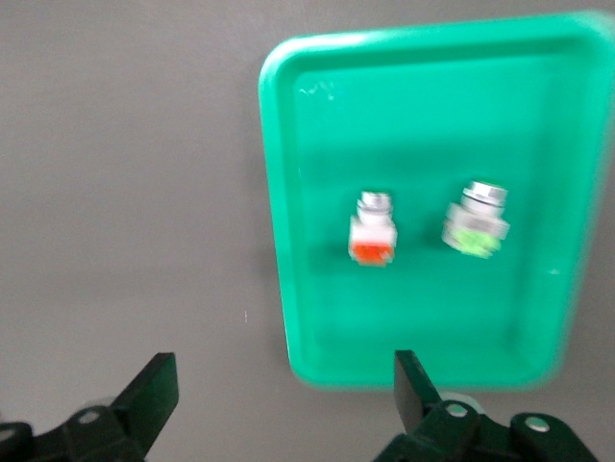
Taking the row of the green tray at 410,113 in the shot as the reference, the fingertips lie below it.
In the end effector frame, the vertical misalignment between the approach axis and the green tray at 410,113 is 151 mm up.
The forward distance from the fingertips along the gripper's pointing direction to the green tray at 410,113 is 161 mm.
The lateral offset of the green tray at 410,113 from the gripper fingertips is 94 mm to the right.
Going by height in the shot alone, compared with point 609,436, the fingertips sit higher.
